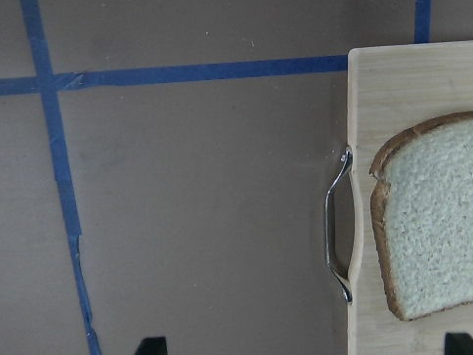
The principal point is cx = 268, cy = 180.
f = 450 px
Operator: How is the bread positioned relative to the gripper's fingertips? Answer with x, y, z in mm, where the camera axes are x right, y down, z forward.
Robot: (112, -32, 144)
